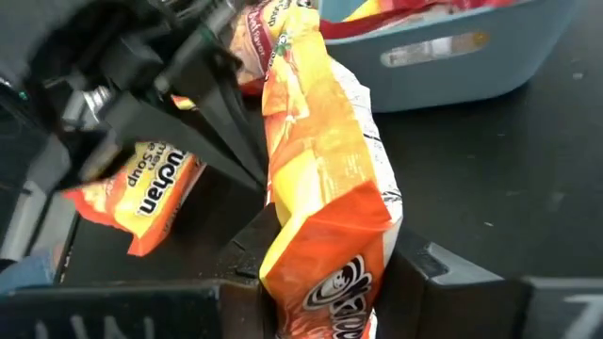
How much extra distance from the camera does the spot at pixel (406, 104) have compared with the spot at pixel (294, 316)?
My estimate is 11.9 cm.
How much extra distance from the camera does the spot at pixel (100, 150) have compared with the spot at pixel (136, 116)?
My estimate is 4.2 cm.
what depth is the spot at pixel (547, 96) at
Its depth is about 17.1 cm.
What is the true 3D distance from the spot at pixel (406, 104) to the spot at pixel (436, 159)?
Around 3.8 cm, point to point.
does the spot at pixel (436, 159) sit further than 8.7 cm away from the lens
yes
